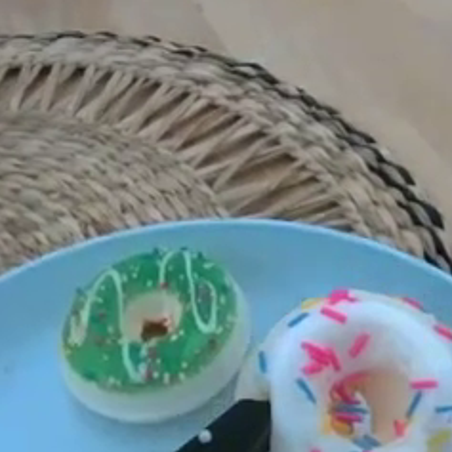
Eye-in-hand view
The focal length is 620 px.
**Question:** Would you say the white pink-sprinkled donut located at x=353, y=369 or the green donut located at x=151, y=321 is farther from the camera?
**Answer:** green donut

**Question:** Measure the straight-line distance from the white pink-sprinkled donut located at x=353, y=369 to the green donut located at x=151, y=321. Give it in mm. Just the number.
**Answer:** 72

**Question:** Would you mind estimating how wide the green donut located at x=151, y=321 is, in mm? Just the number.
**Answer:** 44

